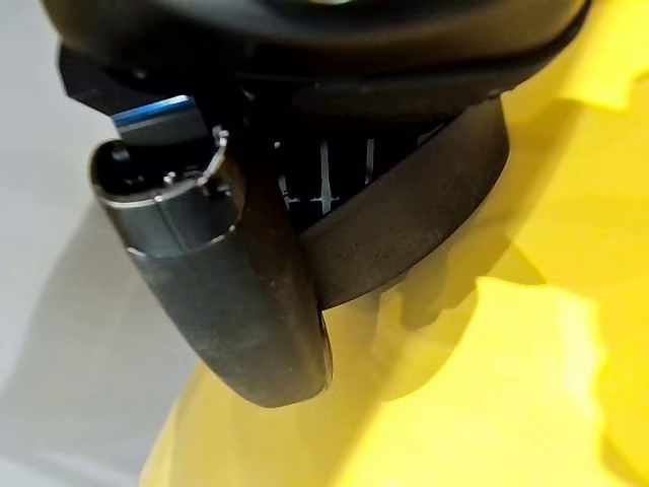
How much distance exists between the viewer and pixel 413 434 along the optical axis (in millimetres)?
100

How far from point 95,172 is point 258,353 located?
47 millimetres

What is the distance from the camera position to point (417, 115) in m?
0.06

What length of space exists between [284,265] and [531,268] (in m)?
0.08

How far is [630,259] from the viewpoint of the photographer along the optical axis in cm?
7.9

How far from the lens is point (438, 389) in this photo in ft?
0.33

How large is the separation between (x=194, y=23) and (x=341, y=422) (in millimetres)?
129

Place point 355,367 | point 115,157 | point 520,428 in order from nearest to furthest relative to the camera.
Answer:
point 115,157 < point 520,428 < point 355,367

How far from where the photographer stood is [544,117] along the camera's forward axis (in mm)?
109

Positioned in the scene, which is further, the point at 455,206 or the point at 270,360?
the point at 455,206

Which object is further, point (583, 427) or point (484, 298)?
point (484, 298)

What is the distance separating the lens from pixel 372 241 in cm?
8.7

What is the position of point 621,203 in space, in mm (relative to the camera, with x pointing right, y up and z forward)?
(82, 13, 84)

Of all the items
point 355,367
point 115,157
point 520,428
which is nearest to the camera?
point 115,157

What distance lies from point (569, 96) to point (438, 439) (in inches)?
4.81

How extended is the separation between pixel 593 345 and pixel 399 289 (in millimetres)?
60

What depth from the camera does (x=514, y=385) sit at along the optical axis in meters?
0.09

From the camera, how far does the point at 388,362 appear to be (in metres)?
0.12

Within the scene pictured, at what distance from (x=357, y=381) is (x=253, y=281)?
0.267 feet

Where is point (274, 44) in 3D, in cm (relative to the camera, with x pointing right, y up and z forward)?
(-0.7, 3.1, 4.7)

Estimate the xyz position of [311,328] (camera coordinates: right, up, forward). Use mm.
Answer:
(-3, -19, 76)

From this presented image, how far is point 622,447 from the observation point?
0.217 feet

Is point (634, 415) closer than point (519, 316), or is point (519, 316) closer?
point (634, 415)
